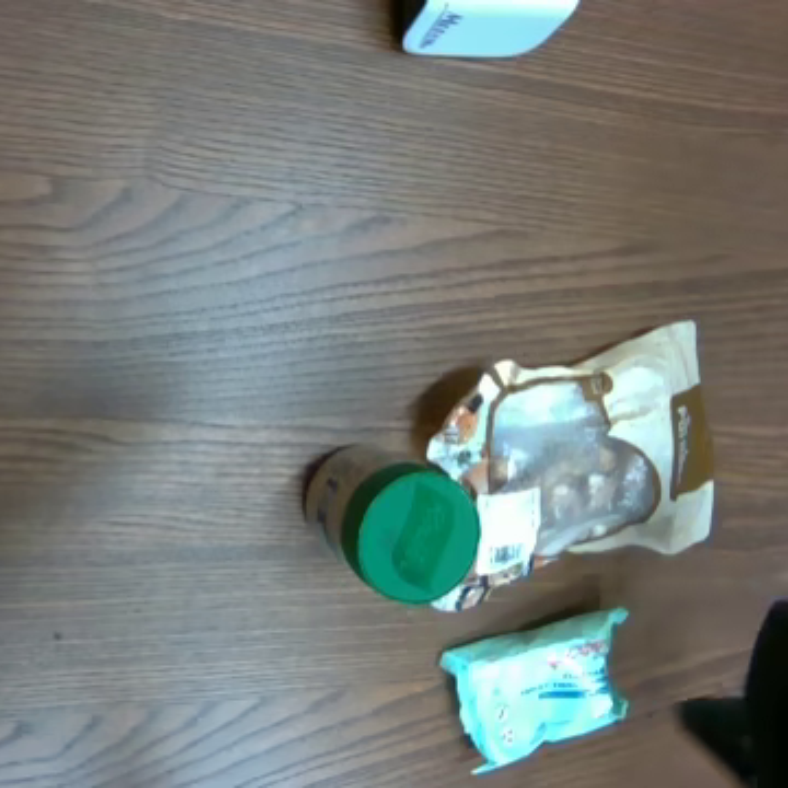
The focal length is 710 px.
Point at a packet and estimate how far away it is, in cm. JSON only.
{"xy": [537, 697], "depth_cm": 44.0}
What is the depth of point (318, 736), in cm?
42.5
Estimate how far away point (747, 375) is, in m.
0.502
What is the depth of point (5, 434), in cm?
36.0
